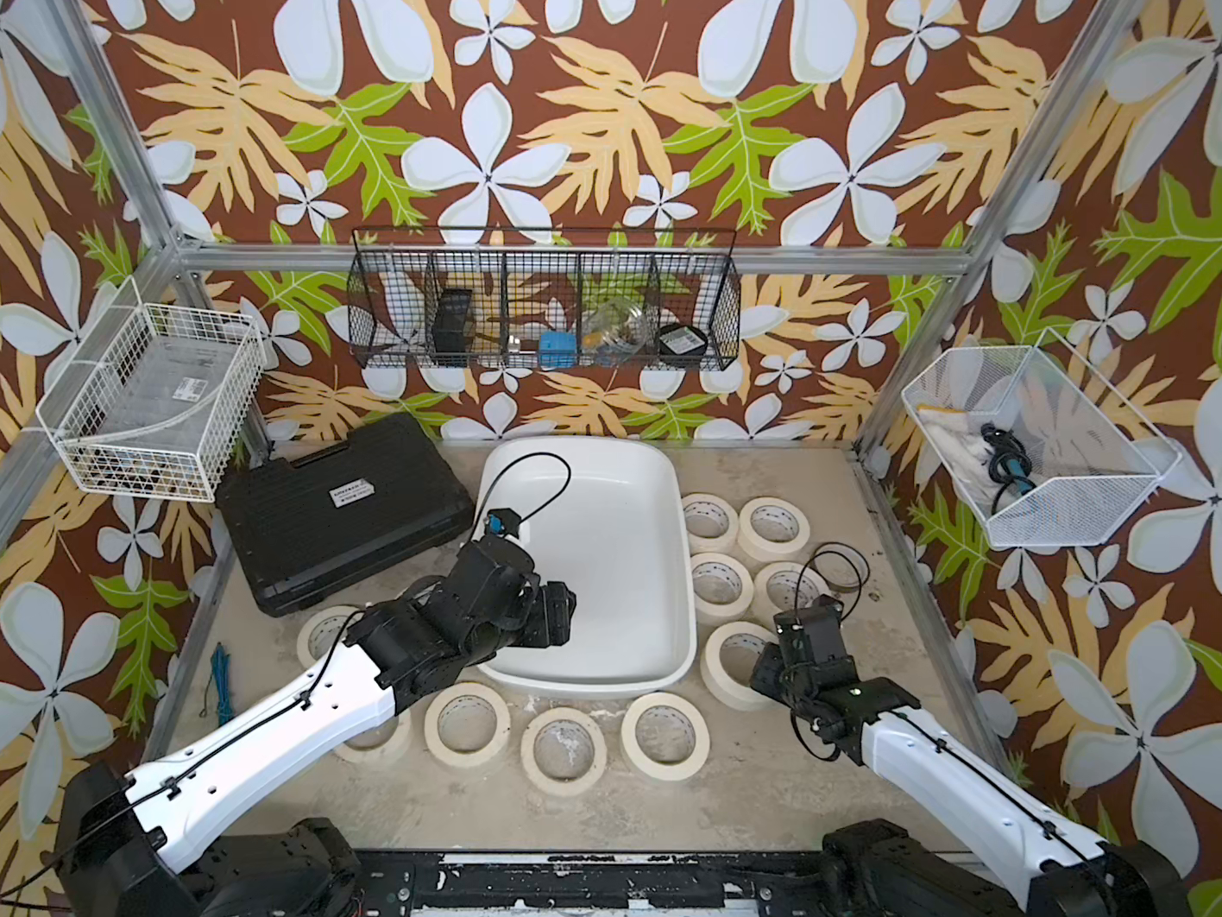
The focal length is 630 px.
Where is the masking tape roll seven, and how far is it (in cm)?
(488, 752), 83.3 cm
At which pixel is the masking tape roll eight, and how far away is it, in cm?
(712, 524), 111.5 cm
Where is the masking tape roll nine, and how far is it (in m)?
(565, 788), 0.799 m
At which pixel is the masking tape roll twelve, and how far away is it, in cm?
(665, 736), 88.0 cm
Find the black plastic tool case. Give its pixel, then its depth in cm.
(331, 518), 103.9 cm
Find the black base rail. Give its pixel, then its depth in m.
(817, 887), 0.738 m
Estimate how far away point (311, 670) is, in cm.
49.3
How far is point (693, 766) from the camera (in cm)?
82.2
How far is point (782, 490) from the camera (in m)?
1.175
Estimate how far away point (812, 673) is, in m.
0.670
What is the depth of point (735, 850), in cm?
78.6
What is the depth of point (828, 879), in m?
0.677
